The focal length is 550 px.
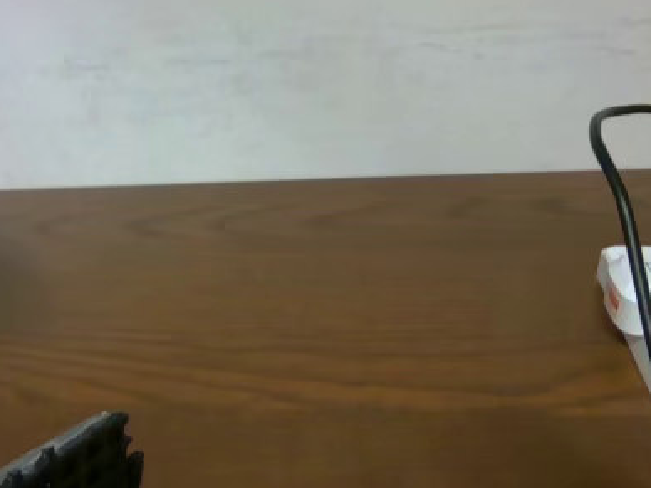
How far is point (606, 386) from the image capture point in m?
0.31

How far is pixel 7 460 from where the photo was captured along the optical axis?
33.0cm

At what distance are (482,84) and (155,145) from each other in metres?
0.38

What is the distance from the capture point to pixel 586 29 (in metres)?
0.51

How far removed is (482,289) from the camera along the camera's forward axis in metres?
0.41

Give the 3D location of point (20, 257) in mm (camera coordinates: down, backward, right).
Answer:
(13, -561, -295)

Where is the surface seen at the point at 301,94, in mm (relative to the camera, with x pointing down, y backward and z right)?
(-162, -598, -25)

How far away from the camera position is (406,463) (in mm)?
285

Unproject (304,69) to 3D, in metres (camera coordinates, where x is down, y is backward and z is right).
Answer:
(-0.185, -0.584, -0.021)

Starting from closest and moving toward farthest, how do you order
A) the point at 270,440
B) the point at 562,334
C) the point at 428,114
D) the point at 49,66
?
the point at 270,440
the point at 562,334
the point at 428,114
the point at 49,66

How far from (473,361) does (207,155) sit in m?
0.43

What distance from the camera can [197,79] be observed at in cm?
61.1

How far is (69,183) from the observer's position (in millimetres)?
708

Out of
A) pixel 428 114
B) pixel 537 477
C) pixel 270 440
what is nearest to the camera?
pixel 537 477

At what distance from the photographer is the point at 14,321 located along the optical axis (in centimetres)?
46.1

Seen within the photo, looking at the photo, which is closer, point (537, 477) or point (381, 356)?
point (537, 477)

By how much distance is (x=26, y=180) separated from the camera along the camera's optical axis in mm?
717

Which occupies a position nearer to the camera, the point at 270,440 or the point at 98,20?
the point at 270,440

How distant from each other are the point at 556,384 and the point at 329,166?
15.25 inches

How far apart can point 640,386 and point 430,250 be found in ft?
0.68

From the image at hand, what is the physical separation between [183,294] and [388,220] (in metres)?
0.20

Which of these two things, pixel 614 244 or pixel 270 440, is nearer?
pixel 270 440

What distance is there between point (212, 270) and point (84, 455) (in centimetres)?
40.1
